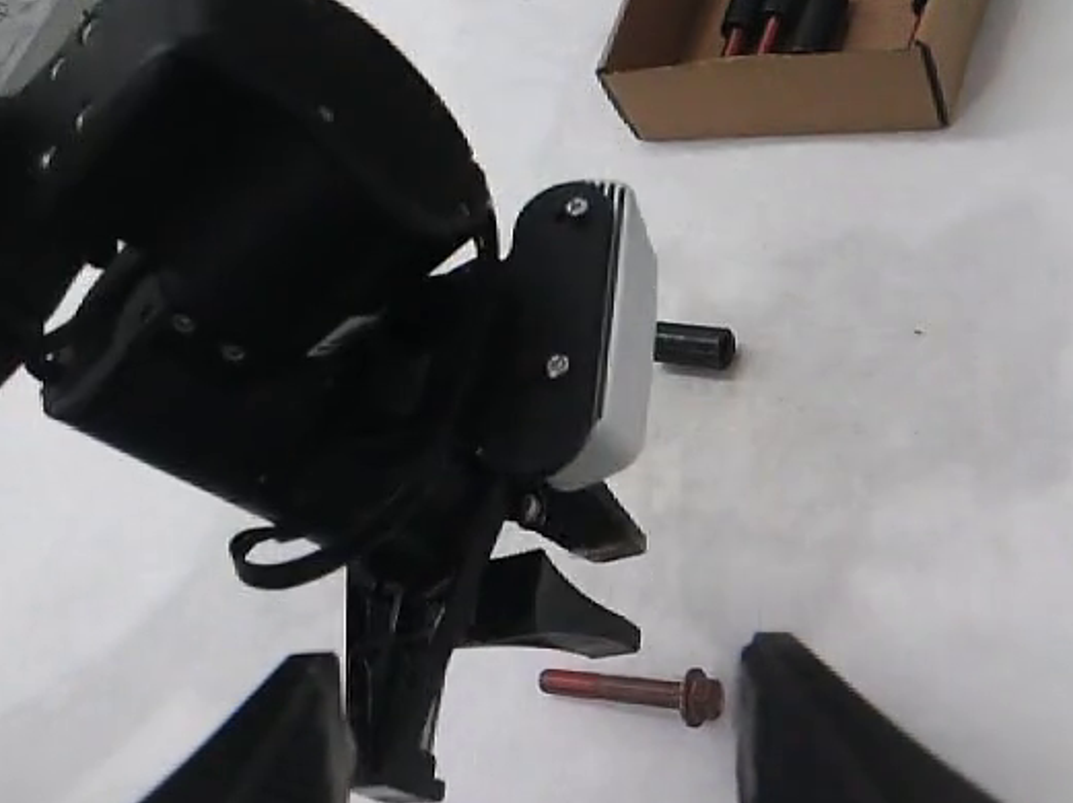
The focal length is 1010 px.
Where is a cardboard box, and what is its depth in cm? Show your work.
Position in the image: (787, 97)
Opposite edges: (606, 49), (971, 49)
Size in the image = 971 - 606 = 365 px
Physical size ≈ 15.7 cm
Distance = focal length * physical size / size in the image = 1010 * 15.7 / 365 = 43.4 cm
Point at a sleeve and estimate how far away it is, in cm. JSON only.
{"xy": [695, 344], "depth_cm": 42.0}
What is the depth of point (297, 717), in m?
0.094
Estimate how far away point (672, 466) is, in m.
0.418
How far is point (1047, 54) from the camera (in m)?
0.412
